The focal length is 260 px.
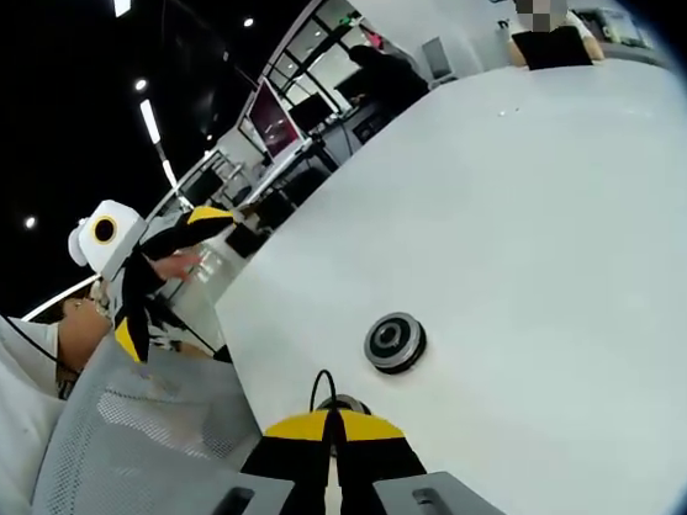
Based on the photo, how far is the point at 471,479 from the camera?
0.083 metres

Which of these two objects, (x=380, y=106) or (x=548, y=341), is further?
(x=380, y=106)

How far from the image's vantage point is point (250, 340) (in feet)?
1.068

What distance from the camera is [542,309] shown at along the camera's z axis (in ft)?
0.414

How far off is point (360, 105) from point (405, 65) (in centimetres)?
55.7

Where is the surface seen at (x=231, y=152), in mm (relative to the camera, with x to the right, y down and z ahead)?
(-2437, -2388, 5064)

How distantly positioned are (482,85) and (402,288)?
2.400 ft

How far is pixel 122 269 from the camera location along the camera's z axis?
8.14 inches

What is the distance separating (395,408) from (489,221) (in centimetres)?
17.7

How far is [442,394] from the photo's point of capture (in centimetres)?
13.2

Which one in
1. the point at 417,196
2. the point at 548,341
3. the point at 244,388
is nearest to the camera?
the point at 548,341

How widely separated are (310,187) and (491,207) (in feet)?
8.358

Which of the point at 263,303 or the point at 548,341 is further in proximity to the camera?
the point at 263,303

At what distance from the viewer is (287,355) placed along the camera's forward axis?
0.829 feet

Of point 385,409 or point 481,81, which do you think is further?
point 481,81

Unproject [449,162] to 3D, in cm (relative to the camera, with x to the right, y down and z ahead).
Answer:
(15.2, -14.0, 33.7)

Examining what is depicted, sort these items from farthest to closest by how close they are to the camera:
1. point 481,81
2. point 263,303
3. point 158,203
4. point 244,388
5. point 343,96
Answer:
1. point 158,203
2. point 343,96
3. point 481,81
4. point 263,303
5. point 244,388

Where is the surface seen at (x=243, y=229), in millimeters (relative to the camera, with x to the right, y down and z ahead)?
(-1526, -446, 3790)

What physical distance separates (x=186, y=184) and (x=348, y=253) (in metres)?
6.005

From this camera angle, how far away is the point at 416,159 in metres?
0.416

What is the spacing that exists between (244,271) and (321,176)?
205.4 cm

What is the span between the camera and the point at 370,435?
0.074 meters

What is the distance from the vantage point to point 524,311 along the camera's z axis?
13.5cm
